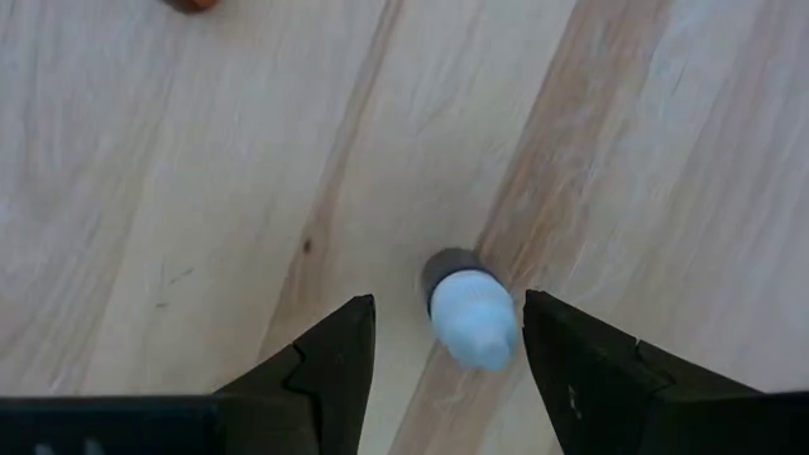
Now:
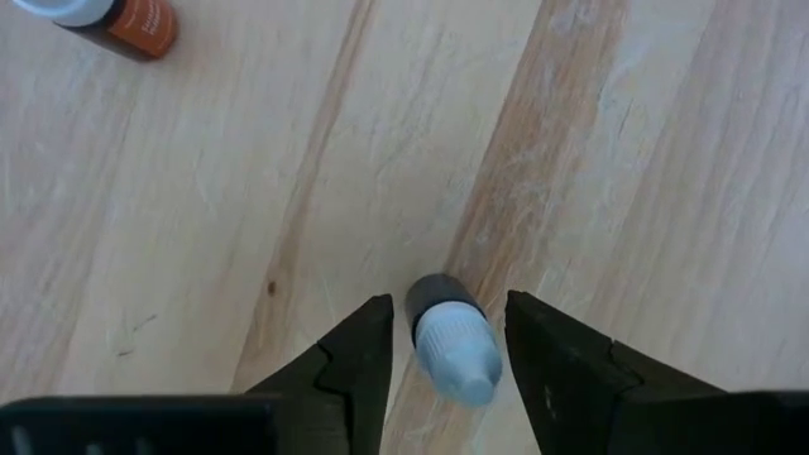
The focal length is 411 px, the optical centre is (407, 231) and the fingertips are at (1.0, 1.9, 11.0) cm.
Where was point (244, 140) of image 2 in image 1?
[286, 96]
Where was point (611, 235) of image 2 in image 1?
[657, 205]
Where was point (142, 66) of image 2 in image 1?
[189, 18]
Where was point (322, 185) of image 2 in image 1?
[362, 143]
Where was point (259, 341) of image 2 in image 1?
[294, 298]
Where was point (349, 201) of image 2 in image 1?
[388, 160]
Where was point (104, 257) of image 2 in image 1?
[145, 210]
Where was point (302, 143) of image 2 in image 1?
[343, 101]
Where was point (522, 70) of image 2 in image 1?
[571, 28]
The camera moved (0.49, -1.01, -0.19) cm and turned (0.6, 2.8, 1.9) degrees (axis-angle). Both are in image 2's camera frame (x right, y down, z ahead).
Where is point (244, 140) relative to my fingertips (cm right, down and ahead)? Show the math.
Match in image 1: (286, 96)
Lens distortion: small
With the camera's turn undone = (286, 96) rotated by (-0.6, -2.8, -1.9) degrees = (260, 103)
Shift in y = 103 - 140 = -37 px
Pixels from centre = 103 - 231 = -128 px
Depth = (focal length × move down - pixels from centre × move ahead) / shift = (411 × (-1.01) - (-128) × (-0.19)) / (-37) = (-415.11 - 24.32) / (-37) = -439.43 / (-37) = 11.9 cm
Right of the camera = (x - centre x) × depth / focal length = (244 - 407) × 11.9 / 411 = -4.7 cm
Down from the camera = (y - centre y) × depth / focal length = (140 - 231) × 11.9 / 411 = -2.6 cm
From the fingertips = (right, down, depth) - fingertips = (-4.7, -2.6, 11.9) - (1.0, 1.9, 11.0) = (-5.7, -4.5, 0.9) cm
Between the fingers? no
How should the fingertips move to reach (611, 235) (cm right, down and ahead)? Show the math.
Match in image 1: (657, 205)
Lens distortion: small
With the camera's turn undone = (657, 205) rotated by (-0.6, -2.8, -1.9) degrees = (629, 202)
Shift in y = 202 - 235 = -33 px
Pixels from centre = 202 - 231 = -29 px
Depth = (focal length × move down - pixels from centre × move ahead) / shift = (411 × (-1.01) - (-29) × (-0.19)) / (-33) = (-415.11 - 5.51) / (-33) = -420.62 / (-33) = 12.7 cm
Right of the camera = (x - centre x) × depth / focal length = (611 - 407) × 12.7 / 411 = 6.3 cm
Down from the camera = (y - centre y) × depth / focal length = (235 - 231) × 12.7 / 411 = 0.1 cm
From the fingertips = (right, down, depth) - fingertips = (6.3, 0.1, 12.7) - (1.0, 1.9, 11.0) = (5.3, -1.8, 1.7) cm
Between the fingers? no
